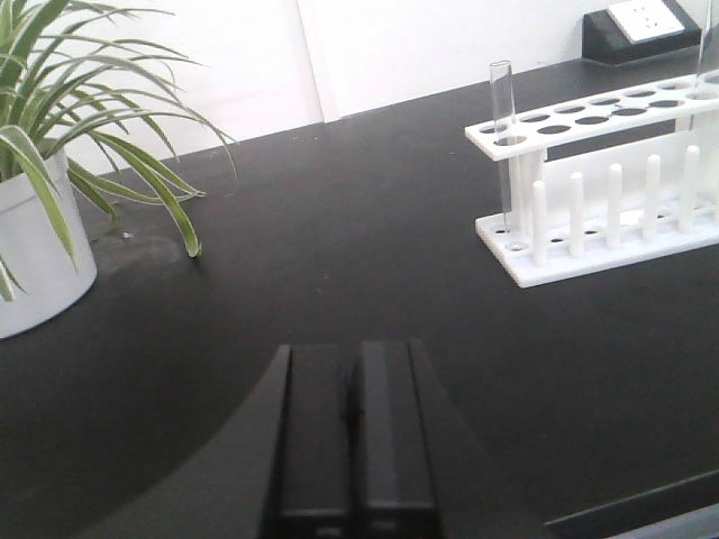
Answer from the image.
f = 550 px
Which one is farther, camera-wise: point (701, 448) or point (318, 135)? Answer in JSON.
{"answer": "point (318, 135)"}

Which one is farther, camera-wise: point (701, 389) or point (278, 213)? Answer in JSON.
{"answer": "point (278, 213)"}

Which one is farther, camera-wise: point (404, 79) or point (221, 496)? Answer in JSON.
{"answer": "point (404, 79)"}

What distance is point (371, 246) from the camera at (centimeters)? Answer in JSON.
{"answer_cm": 50.0}

